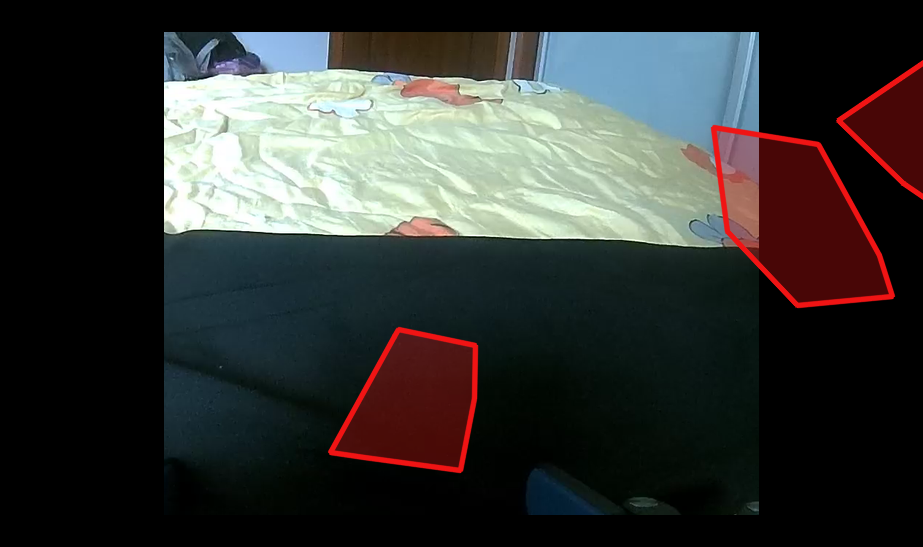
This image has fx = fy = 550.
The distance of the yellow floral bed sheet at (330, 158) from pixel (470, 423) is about 0.273 m.
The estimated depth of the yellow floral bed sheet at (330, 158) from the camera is 0.377 m.
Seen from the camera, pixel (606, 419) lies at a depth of 0.166 m.
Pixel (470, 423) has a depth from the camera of 0.156 m.
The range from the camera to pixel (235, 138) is 0.394 m.
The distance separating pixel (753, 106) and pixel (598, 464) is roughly 0.885 m.
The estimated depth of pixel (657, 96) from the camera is 1.063 m.
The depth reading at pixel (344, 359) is 0.166 m.
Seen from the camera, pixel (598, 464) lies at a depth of 0.154 m.
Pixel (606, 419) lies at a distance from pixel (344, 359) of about 0.086 m.
